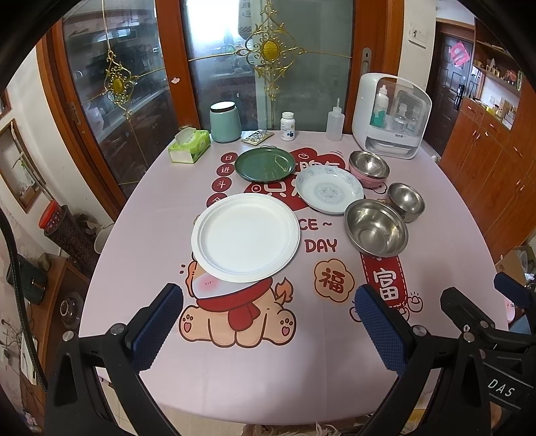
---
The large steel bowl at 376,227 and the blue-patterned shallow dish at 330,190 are 154 mm apart.
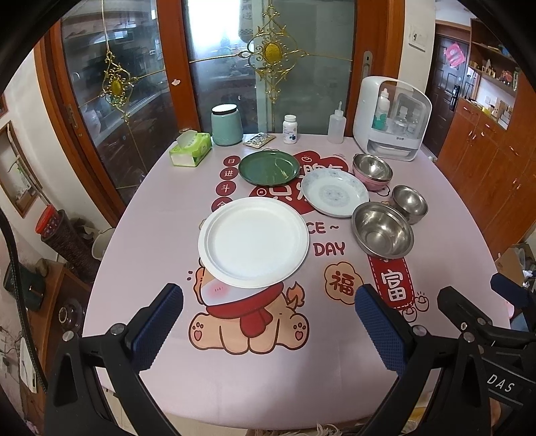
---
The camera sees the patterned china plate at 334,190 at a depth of 520 mm.
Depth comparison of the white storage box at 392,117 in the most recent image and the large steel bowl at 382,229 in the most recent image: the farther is the white storage box.
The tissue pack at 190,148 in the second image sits 598 mm from the camera.
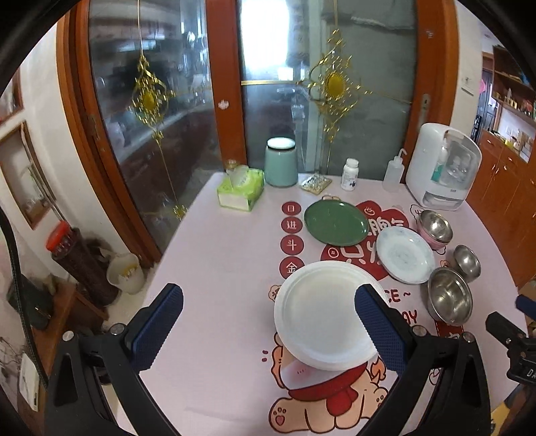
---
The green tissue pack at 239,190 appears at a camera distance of 552 mm.
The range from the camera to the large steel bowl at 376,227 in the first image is 433 mm.
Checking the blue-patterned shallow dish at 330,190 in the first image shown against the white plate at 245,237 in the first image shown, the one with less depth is the white plate.
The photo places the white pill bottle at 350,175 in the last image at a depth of 600 mm.
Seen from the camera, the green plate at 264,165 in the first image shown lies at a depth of 591 mm.
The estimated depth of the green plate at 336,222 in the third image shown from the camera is 525 mm.
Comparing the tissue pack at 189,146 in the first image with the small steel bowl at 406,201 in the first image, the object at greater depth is the tissue pack.
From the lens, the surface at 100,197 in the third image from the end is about 1026 mm away.
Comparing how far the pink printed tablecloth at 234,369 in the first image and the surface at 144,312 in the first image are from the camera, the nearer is the surface at 144,312 in the first image.
